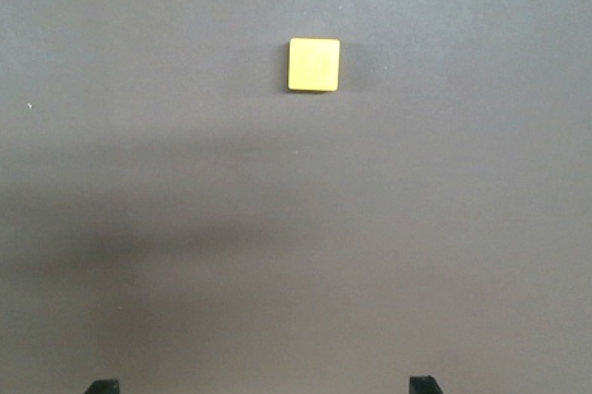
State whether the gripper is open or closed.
Open
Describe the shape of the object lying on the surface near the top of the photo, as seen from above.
Square with slightly rounded corners
You're trying to reach the block at (314, 66). Move left or right? Answer in JSON.
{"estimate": "right"}
how far in front of the tool tip is the block at (314, 66), along the approach
Use meters. Answer in JSON.
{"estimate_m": 0.343}
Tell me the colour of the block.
The block is yellow.
